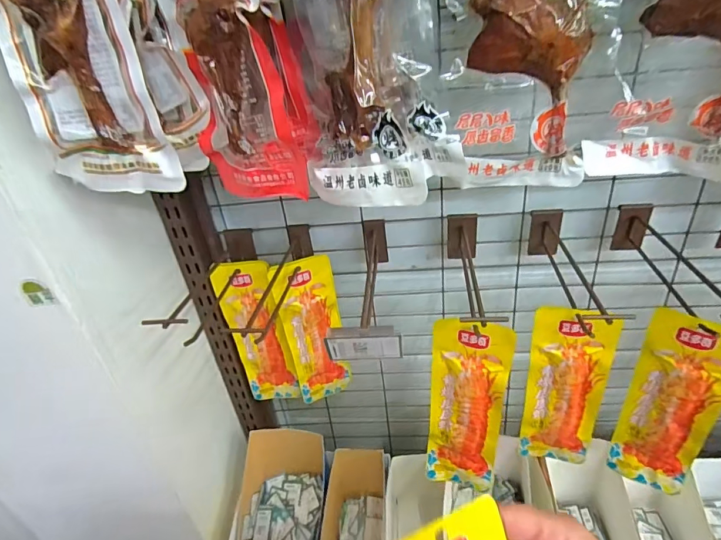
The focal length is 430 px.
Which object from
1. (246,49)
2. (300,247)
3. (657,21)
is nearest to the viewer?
(246,49)

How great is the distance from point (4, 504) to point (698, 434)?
0.822 m

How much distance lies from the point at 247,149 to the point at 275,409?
0.560 metres

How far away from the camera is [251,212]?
578mm

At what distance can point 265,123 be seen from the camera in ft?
1.000

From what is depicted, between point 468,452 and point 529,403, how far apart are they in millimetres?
87

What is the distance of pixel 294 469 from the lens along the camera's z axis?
70.7 cm

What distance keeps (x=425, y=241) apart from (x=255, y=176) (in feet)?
1.012

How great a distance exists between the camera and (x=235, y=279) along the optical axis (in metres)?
0.536

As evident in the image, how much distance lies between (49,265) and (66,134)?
4.24 inches

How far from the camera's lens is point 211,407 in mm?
614

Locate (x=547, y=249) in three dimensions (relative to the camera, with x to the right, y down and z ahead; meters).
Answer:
(0.221, -0.024, 0.500)

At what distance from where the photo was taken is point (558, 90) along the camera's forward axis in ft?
1.131

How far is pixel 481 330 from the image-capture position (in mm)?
387

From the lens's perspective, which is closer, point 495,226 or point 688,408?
point 688,408

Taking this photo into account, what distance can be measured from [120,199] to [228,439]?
0.395 metres

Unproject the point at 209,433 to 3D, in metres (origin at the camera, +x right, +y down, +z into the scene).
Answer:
(-0.210, 0.229, 0.608)

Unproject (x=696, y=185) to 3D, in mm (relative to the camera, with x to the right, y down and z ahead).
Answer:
(368, -92, 457)

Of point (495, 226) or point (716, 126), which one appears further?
point (495, 226)

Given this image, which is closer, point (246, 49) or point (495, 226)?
point (246, 49)

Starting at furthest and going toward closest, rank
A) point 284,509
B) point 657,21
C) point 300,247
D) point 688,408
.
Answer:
point 284,509
point 300,247
point 688,408
point 657,21

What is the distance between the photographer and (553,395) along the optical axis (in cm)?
44.8

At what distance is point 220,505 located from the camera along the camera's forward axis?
2.049ft
